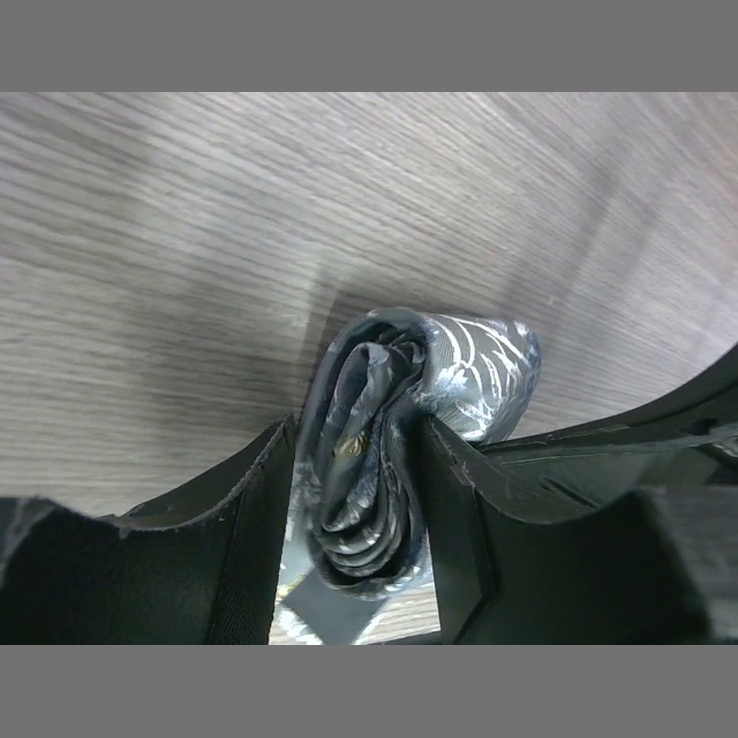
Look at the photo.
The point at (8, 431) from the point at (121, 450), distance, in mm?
roughly 26 millimetres
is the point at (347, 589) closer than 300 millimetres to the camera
yes
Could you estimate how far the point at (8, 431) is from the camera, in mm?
Estimated at 112 millimetres.
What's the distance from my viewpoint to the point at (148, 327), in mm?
Approximately 121 millimetres.
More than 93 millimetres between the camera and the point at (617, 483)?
yes
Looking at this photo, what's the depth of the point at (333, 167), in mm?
Around 134 millimetres.
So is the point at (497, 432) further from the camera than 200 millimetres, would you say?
no
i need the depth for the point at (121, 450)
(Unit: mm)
I'd estimate 127 millimetres.
